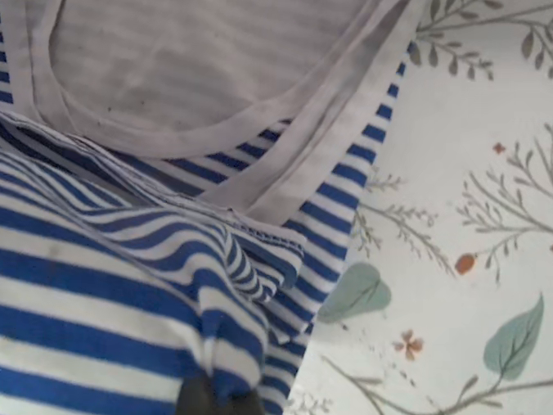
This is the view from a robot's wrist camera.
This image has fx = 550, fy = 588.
Q1. What distance separates point (x=340, y=342) from the camera (centimeters)? Just the number.
A1. 24.7

Q2. Depth of point (x=137, y=157) from the viewer (centimeters)? Just the number.
A2. 25.6

Q3. Are the camera and point (x=2, y=208) more than 6 cm apart? (Y/N)
A3. Y

Q4. Distance of point (x=483, y=41) relative to point (x=323, y=308) (centimeters)? Just the number.
A4. 12.4

Q5. Find the distance between point (x=414, y=287) and the camera. Answer in centimeters. Just the number.
A5. 24.1

